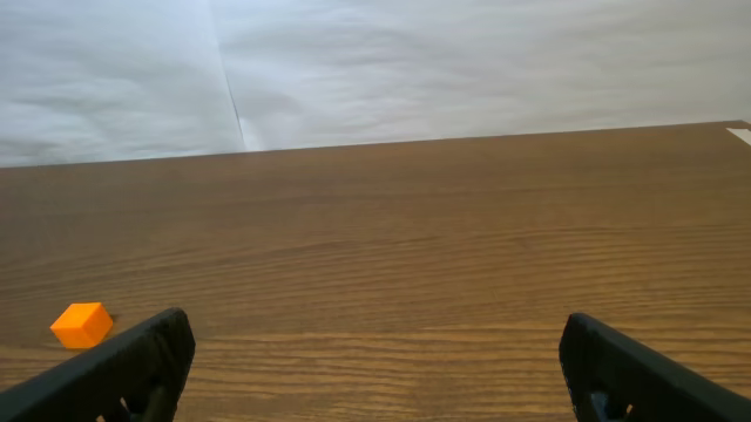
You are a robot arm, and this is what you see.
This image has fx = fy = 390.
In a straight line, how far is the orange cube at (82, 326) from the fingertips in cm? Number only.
32.1
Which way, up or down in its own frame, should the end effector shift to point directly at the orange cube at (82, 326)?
down
